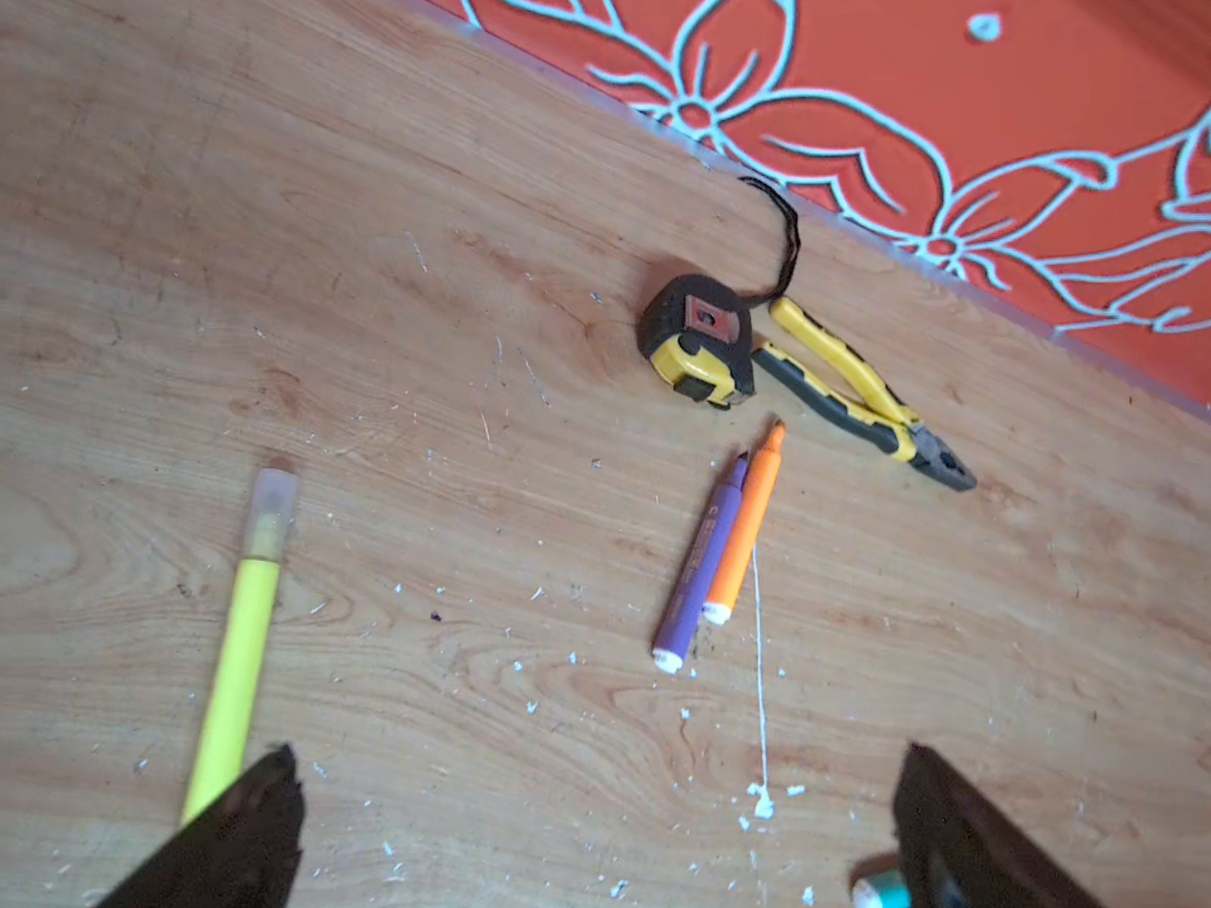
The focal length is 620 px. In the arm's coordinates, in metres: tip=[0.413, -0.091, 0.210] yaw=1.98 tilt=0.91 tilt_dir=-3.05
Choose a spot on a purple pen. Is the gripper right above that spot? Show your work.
Purple pen: at (674, 636)
Going straight down, the gripper lands at: (409, 729)
Offset right in the picture: about 0.121 m
Offset up in the picture: about 0.037 m
Picture right, in the arm's axes = (cos(yaw), sin(yaw)) = (cos(1.98), sin(1.98)) = (-0.398, 0.917)
Picture up, in the arm's axes = (-sin(yaw), cos(yaw)) = (-0.917, -0.398)
Move = offset right * picture right + offset up * picture up = 0.121 * (-0.398, 0.917) + 0.037 * (-0.917, -0.398) = (-0.082, 0.096) m
New position = tip + move = (0.413, -0.091) + (-0.082, 0.096) = (0.331, 0.005) m
Length of the move = sqrt((-0.082)^2 + 0.096^2) = 0.126 m
Lined up (within 0.02 m)? 0.126 >= 0.02, so no
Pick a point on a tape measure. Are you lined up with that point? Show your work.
Tape measure: at (693, 336)
Going straight down, the gripper lands at: (409, 729)
Offset right in the picture: about 0.127 m
Offset up in the picture: about 0.182 m
Picture right, in the arm's axes = (cos(yaw), sin(yaw)) = (cos(1.98), sin(1.98)) = (-0.398, 0.917)
Picture up, in the arm's axes = (-sin(yaw), cos(yaw)) = (-0.917, -0.398)
Move = offset right * picture right + offset up * picture up = 0.127 * (-0.398, 0.917) + 0.182 * (-0.917, -0.398) = (-0.217, 0.044) m
New position = tip + move = (0.413, -0.091) + (-0.217, 0.044) = (0.196, -0.047) m
Length of the move = sqrt((-0.217)^2 + 0.044^2) = 0.221 m
Lined up (within 0.02 m)? 0.221 >= 0.02, so no
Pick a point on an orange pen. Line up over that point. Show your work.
Orange pen: at (767, 463)
Going straight down, the gripper lands at: (409, 729)
Offset right in the picture: about 0.185 m
Offset up in the picture: about 0.128 m
Picture right, in the arm's axes = (cos(yaw), sin(yaw)) = (cos(1.98), sin(1.98)) = (-0.398, 0.917)
Picture up, in the arm's axes = (-sin(yaw), cos(yaw)) = (-0.917, -0.398)
Move = offset right * picture right + offset up * picture up = 0.185 * (-0.398, 0.917) + 0.128 * (-0.917, -0.398) = (-0.191, 0.119) m
New position = tip + move = (0.413, -0.091) + (-0.191, 0.119) = (0.222, 0.028) m
Length of the move = sqrt((-0.191)^2 + 0.119^2) = 0.225 m
Lined up before the move (within 0.02 m)? 0.225 >= 0.02, so no
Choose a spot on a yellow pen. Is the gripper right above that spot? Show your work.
Yellow pen: at (273, 490)
Going straight down, the gripper lands at: (409, 729)
Offset right in the picture: about -0.068 m
Offset up in the picture: about 0.090 m
Picture right, in the arm's axes = (cos(yaw), sin(yaw)) = (cos(1.98), sin(1.98)) = (-0.398, 0.917)
Picture up, in the arm's axes = (-sin(yaw), cos(yaw)) = (-0.917, -0.398)
Move = offset right * picture right + offset up * picture up = -0.068 * (-0.398, 0.917) + 0.090 * (-0.917, -0.398) = (-0.055, -0.098) m
New position = tip + move = (0.413, -0.091) + (-0.055, -0.098) = (0.358, -0.189) m
Length of the move = sqrt((-0.055)^2 + (-0.098)^2) = 0.112 m
Lined up (within 0.02 m)? 0.112 >= 0.02, so no
